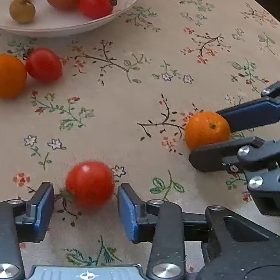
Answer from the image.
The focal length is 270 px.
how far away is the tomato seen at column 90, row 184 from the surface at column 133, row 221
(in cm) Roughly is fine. 4
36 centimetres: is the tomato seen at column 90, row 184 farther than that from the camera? no
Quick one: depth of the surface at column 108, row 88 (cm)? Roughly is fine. 22
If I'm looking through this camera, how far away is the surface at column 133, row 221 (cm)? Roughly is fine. 11
